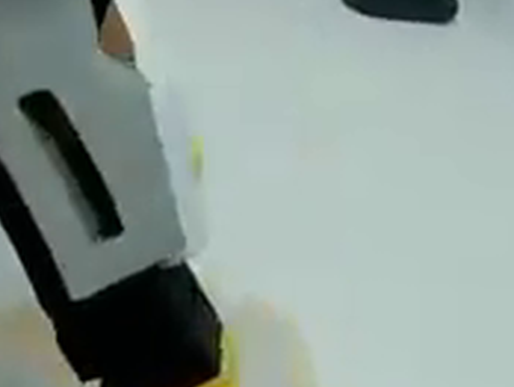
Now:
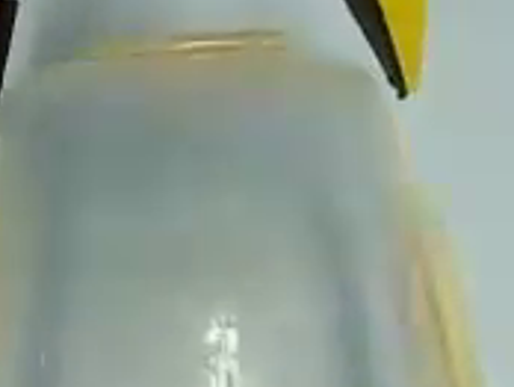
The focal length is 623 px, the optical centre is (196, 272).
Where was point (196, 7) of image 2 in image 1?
hidden
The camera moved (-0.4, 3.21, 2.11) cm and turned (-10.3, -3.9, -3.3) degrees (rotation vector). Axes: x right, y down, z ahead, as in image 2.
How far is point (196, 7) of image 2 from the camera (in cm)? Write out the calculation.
Same point in image 1: hidden, so can't triangulate
Depth by eye ~ 29.8 cm
